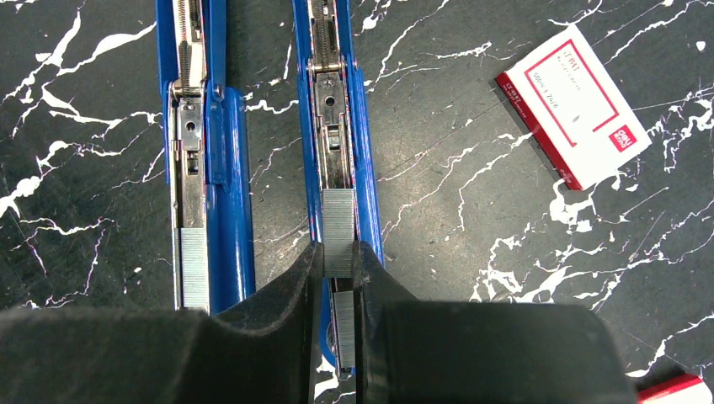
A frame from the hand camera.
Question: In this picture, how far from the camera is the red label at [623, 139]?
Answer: roughly 17.0 cm

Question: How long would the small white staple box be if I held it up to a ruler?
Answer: roughly 6.9 cm

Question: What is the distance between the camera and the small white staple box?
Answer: roughly 16.8 cm

